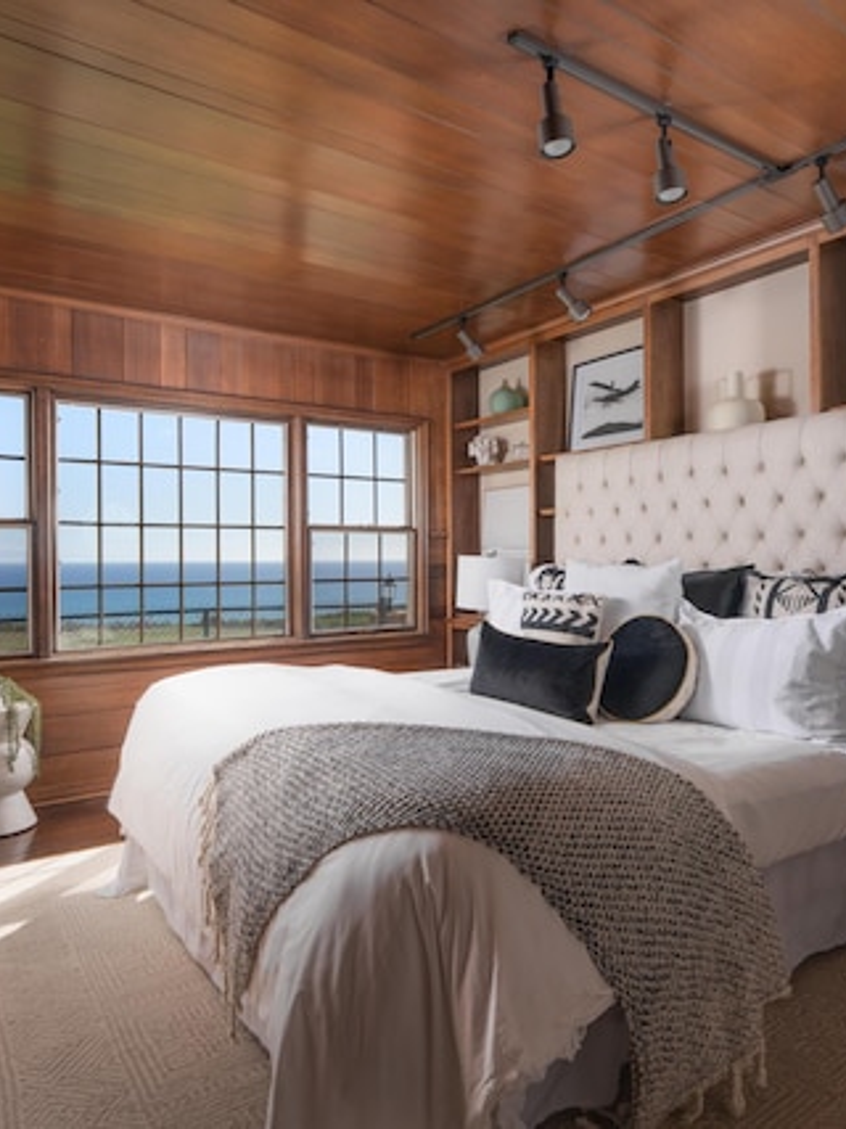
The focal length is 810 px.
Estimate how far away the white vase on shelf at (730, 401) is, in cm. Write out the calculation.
Edges: (702, 416), (766, 416)
Actual size ≈ 28.4 cm
Size in pixels = 766 − 702 = 64 px
Depth = focal length × actual size / size in pixels = 810 × 28.4 / 64 = 359.4 cm
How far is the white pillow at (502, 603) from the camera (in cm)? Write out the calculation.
Edges: (503, 580), (504, 632)
Actual size ≈ 23.2 cm
Size in pixels = √((504 − 503)² + (632 − 580)²) = 52 px
Depth = focal length × actual size / size in pixels = 810 × 23.2 / 52 = 361.4 cm
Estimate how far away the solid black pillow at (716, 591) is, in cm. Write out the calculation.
Edges: (682, 591), (746, 591)
Actual size ≈ 24.2 cm
Size in pixels = 746 − 682 = 64 px
Depth = focal length × actual size / size in pixels = 810 × 24.2 / 64 = 306.3 cm
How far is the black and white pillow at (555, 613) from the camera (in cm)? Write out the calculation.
Edges: (518, 612), (603, 620)
Actual size ≈ 31.8 cm
Size in pixels = √((603 − 518)² + (620 − 612)²) = 85 px
Depth = focal length × actual size / size in pixels = 810 × 31.8 / 85 = 303.0 cm
